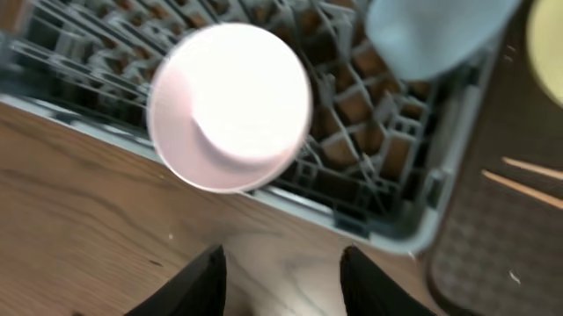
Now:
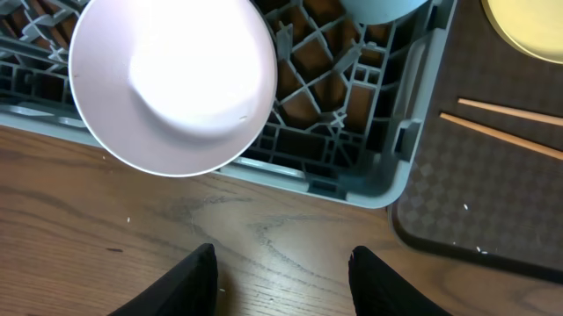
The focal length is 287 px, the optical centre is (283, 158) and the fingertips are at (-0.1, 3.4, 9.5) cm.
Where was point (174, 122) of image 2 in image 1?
[222, 149]
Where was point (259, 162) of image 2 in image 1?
[293, 195]
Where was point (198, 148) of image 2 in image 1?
[237, 172]
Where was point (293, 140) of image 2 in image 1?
[330, 183]
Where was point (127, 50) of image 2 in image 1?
[194, 91]
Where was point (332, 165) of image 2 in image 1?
[365, 210]
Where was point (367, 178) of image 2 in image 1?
[396, 225]
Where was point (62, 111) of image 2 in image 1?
[138, 133]
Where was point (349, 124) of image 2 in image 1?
[386, 172]
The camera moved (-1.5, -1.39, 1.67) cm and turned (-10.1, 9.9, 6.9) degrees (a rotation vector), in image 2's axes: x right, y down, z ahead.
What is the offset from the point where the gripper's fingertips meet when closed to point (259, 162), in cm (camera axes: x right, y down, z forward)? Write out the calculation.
In image 1: (293, 195)
Lens distortion: small
Corrected for the turn = (293, 195) rotated by (10.1, -9.9, -6.9) degrees = (245, 146)
Parallax in y = 146 − 162 = -16 px
Pixels from centre = 146 − 158 = -12 px
Depth = (focal length × move down − pixels from centre × move ahead) ÷ parallax = (287 × (-1.39) − (-12) × 1.67) ÷ (-16) = (-398.93 − (-20.04)) ÷ (-16) = -378.89 ÷ (-16) = 23.7 cm
Right of the camera = (x − centre x) × depth ÷ focal length = (259 − 283) × 23.7 ÷ 287 = -2.0 cm
Down from the camera = (y − centre y) × depth ÷ focal length = (162 − 158) × 23.7 ÷ 287 = 0.3 cm
From the fingertips = (right, down, depth) − fingertips = (-2.0, 0.3, 23.7) − (-0.1, 3.4, 9.5) = (-1.9, -3.1, 14.2) cm
Would closing now pinch that exact spot? no
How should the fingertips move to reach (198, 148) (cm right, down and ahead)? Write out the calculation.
In image 1: (237, 172)
Lens distortion: small
Corrected for the turn = (237, 172) rotated by (10.1, -9.9, -6.9) degrees = (183, 130)
Parallax in y = 130 − 148 = -18 px
Pixels from centre = 130 − 158 = -28 px
Depth = (focal length × move down − pixels from centre × move ahead) ÷ parallax = (287 × (-1.39) − (-28) × 1.67) ÷ (-18) = (-398.93 − (-46.76)) ÷ (-18) = -352.17 ÷ (-18) = 19.6 cm
Right of the camera = (x − centre x) × depth ÷ focal length = (198 − 283) × 19.6 ÷ 287 = -5.8 cm
Down from the camera = (y − centre y) × depth ÷ focal length = (148 − 158) × 19.6 ÷ 287 = -0.7 cm
From the fingertips = (right, down, depth) − fingertips = (-5.8, -0.7, 19.6) − (-0.1, 3.4, 9.5) = (-5.7, -4.1, 10.1) cm
Would closing now pinch that exact spot? no
